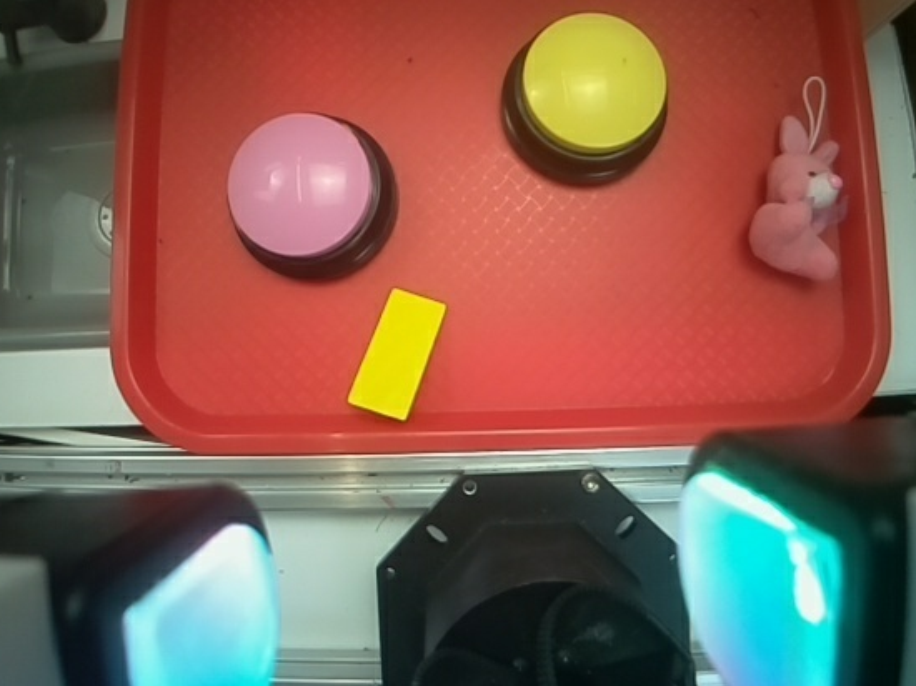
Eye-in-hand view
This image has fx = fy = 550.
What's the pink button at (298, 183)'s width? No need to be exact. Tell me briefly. Something like 72 mm.
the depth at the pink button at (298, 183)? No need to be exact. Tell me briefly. Depth: 267 mm.
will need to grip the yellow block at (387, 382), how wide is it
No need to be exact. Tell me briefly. About 30 mm.
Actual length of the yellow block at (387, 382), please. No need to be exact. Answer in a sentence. That's around 64 mm.
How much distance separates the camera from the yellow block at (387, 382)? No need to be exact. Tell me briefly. 284 mm, roughly.
